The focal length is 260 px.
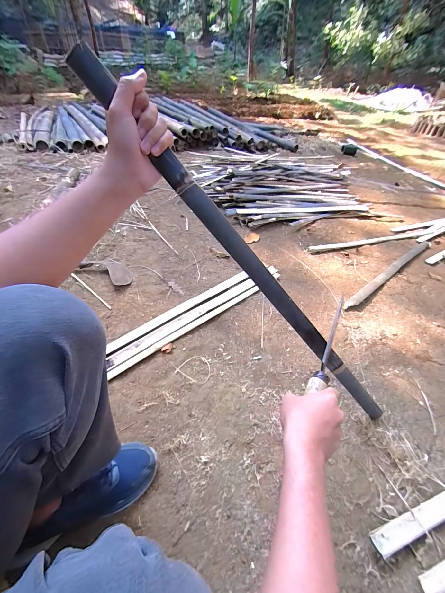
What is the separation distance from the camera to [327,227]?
1468 mm

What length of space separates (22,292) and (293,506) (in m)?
0.338

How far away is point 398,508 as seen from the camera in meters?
0.523

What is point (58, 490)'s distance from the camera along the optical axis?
15.75 inches

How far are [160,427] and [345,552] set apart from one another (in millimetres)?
446

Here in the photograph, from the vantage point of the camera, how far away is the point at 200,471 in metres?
0.564

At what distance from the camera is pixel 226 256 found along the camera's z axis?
3.902 feet

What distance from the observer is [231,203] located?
1.525 meters

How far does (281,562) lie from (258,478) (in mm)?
390

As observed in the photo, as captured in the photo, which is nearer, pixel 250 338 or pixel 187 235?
pixel 250 338

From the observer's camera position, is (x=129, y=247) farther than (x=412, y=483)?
Yes

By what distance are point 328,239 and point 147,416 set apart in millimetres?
1255

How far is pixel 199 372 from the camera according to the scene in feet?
2.467

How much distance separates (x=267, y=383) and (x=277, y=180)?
144.2cm

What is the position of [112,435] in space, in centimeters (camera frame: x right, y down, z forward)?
(-19.0, 23.9, 44.0)

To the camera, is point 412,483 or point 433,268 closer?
point 412,483

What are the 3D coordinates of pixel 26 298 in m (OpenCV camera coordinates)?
(-0.184, 0.002, 0.241)

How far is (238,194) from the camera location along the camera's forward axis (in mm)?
1555

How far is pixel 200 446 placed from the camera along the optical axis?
0.601m

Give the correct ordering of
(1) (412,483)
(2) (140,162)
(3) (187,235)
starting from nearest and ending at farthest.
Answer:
(2) (140,162), (1) (412,483), (3) (187,235)

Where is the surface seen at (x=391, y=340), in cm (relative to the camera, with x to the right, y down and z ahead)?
(59.1, 15.6, 89.2)

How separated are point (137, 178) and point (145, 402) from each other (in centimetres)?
56.2

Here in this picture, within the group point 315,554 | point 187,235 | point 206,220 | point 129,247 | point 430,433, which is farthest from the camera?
point 187,235
